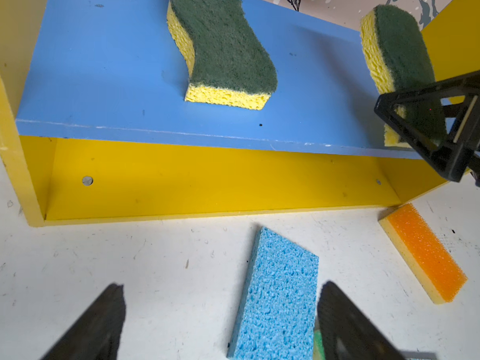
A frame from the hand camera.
As seen in the frame, on which horizontal side of the blue board at [106, 84] are the fingertips?
Answer:
Right.
Which way across the photo must the orange sponge at [440, 274] be dragged so that it reaches the blue sponge at [273, 336]? Answer right or left.
Answer:
Left.
With respect to the picture, does the blue sponge at [273, 336] head down or up to reach the blue board at [106, 84]?
Answer:
Up.
So to get the orange sponge at [440, 274] to the blue sponge at [273, 336], are we moving it closer to the camera or farther from the camera?
Answer:
Closer.
Judging by depth from the camera, is the blue board at [106, 84] farther or closer than the orange sponge at [440, 274]?
Answer:
Closer.
Is the orange sponge at [440, 274] down or up from the blue board at [106, 84] as it appears in the image?
Answer:
Down.
